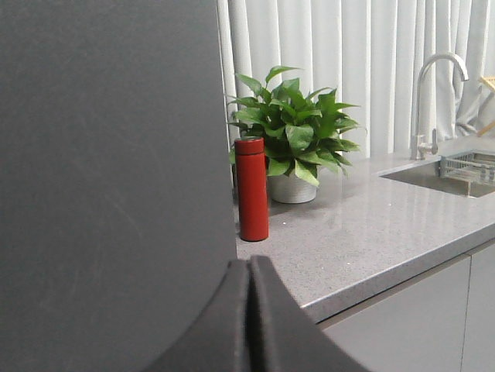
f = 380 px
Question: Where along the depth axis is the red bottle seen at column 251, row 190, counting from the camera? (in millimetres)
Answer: Roughly 793 millimeters

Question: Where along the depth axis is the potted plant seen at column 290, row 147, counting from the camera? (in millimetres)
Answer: Roughly 899 millimeters

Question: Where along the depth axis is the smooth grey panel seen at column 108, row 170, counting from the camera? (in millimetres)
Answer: Roughly 268 millimeters

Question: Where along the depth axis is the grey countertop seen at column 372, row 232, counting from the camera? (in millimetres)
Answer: Roughly 828 millimeters

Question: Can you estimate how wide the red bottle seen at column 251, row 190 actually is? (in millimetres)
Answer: Roughly 61 millimeters

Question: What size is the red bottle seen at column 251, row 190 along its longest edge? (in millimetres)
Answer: Roughly 227 millimeters

